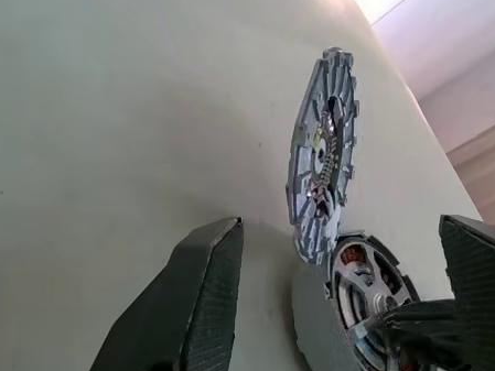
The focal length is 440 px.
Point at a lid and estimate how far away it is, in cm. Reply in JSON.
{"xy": [334, 108], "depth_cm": 20.3}
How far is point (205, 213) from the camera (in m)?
0.205
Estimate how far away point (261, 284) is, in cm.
21.3
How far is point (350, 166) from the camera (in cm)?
23.5
